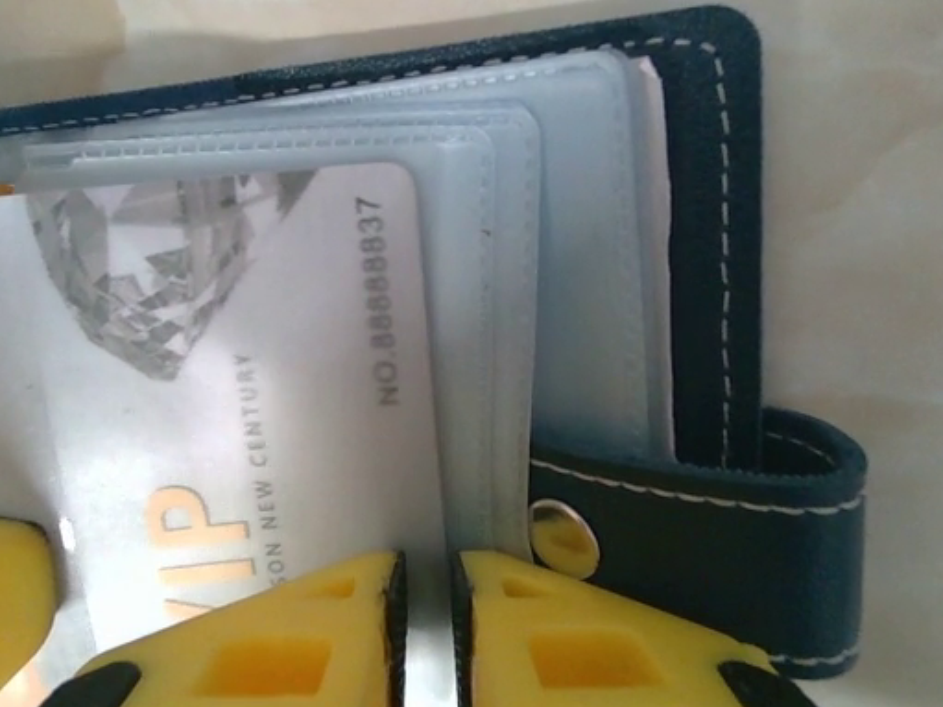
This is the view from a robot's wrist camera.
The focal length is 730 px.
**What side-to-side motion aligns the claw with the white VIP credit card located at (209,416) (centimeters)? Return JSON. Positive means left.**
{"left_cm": 2.7}

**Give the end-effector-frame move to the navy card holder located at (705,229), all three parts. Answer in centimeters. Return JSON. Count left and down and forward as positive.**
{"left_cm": -2.7, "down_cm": -4.8, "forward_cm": -0.1}

